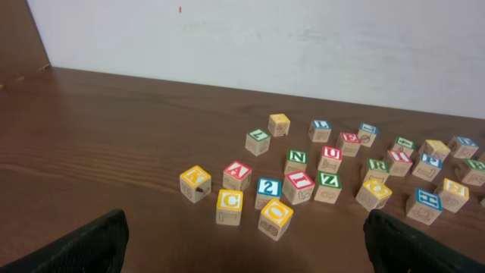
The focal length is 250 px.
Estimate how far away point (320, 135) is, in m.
0.451
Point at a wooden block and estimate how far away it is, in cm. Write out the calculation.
Pixel: (276, 212)
Edge pixels: (265, 233), (284, 204)
Apparent span = √((284 − 265)² + (233 − 204)²) = 35 px
Physical span ≈ 4.1 cm
Depth = focal length × physical span / apparent span = 250 × 4.1 / 35 = 29.3 cm
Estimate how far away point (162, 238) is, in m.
0.278
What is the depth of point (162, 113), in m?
0.493
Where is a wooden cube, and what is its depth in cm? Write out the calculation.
Pixel: (236, 174)
Edge pixels: (222, 174), (251, 177)
Apparent span = √((251 − 222)² + (177 − 174)²) = 29 px
Physical span ≈ 4.0 cm
Depth = focal length × physical span / apparent span = 250 × 4.0 / 29 = 34.5 cm
